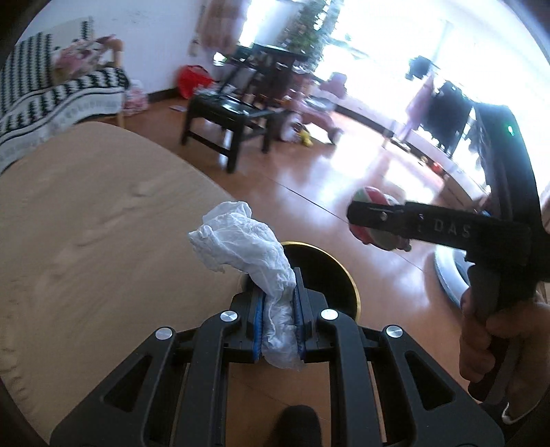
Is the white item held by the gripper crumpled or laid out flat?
Crumpled
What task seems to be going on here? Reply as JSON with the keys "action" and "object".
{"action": "holding over a round dark container, likely to throw away", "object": "crumpled white tissue"}
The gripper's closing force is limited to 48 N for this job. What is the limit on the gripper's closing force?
The gripper's closing force is limited to 48 N.
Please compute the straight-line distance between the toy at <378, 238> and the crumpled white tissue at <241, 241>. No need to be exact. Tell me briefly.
Estimated: 11 cm.
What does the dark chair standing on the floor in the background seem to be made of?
It seems to be made of dark-painted or stained wood.
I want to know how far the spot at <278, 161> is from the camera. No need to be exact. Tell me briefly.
Maybe 120 cm.
